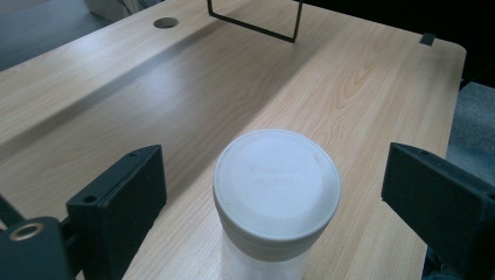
point column 253, row 105 camera depth (centimeters): 35
lens-to-point column 307, row 111 distance (centimeters): 34
closest to lens, point column 186, row 259 or point column 76, row 27: point column 186, row 259
farther from camera (point column 97, row 65 vs point column 175, row 192): point column 97, row 65
viewer distance to point column 191, row 107 (centimeters): 35
point column 175, row 192 to point column 191, row 107 straight line (centimeters): 13
point-to-point distance point column 186, row 259–point column 307, row 111 (centimeters): 23
